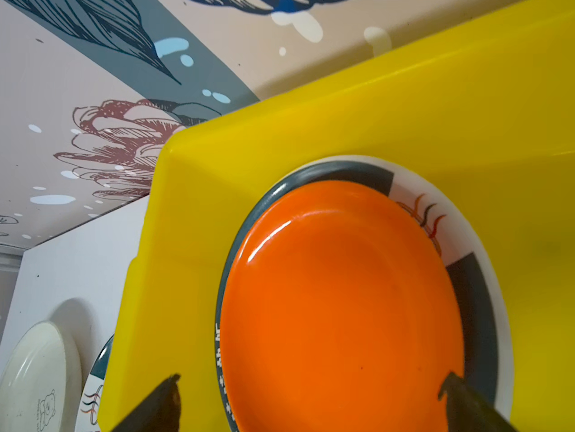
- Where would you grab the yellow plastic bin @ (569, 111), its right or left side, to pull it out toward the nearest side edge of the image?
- Right
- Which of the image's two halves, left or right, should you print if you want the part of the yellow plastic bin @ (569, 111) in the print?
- Right
